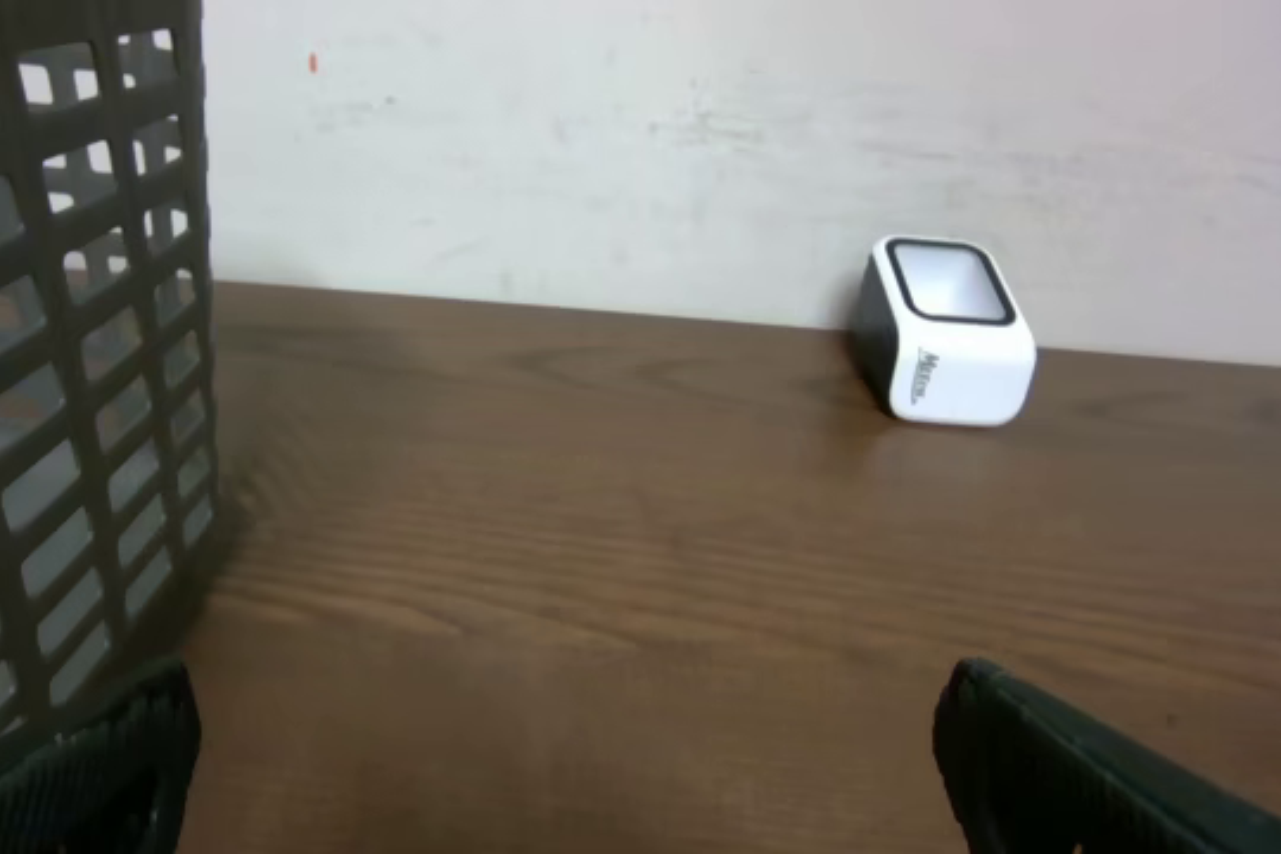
Side to side, the width of the white container near (935, 328) is about 0.122 metres.
